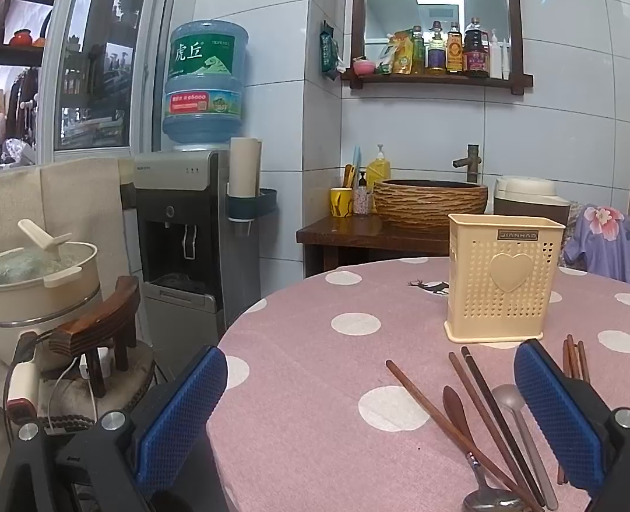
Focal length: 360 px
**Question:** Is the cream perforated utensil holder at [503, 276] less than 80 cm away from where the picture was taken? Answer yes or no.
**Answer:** Yes.

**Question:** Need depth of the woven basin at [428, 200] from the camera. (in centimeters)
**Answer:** 98.3

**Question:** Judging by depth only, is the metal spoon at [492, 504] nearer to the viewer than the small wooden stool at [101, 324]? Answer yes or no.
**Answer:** Yes.

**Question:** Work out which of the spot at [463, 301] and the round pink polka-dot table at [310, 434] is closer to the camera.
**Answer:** round pink polka-dot table at [310, 434]

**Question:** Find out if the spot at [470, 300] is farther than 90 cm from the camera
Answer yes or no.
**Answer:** No.

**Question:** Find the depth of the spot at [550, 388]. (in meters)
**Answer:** 0.074

